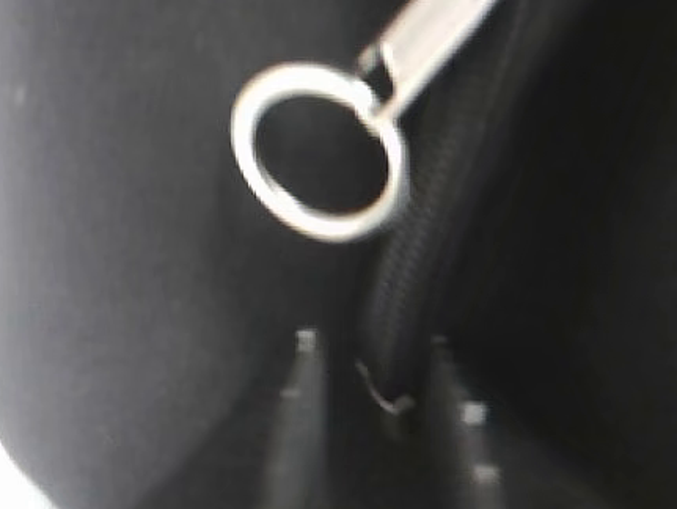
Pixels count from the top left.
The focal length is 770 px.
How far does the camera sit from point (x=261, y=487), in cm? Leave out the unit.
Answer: 7.9
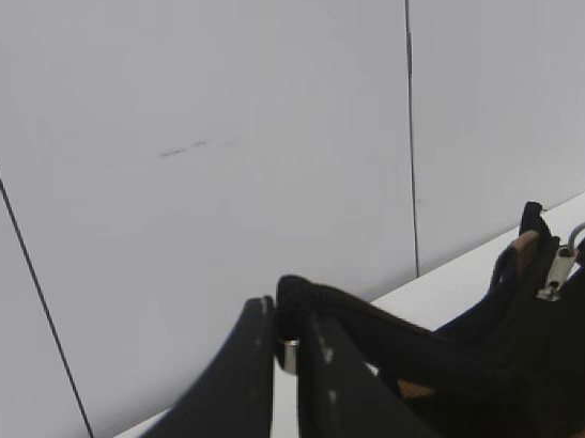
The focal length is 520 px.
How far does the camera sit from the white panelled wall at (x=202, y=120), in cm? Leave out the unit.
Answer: 44.7
